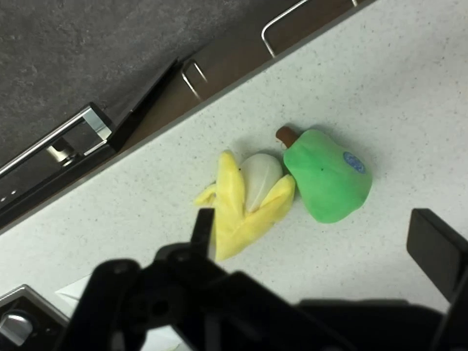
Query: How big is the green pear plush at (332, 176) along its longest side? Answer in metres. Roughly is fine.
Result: 0.08
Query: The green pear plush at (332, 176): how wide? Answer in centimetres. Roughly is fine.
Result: 5
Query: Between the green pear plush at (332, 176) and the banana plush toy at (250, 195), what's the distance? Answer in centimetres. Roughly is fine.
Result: 7
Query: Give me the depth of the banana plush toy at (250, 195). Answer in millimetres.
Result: 322
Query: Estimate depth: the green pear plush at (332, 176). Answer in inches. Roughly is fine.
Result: 12
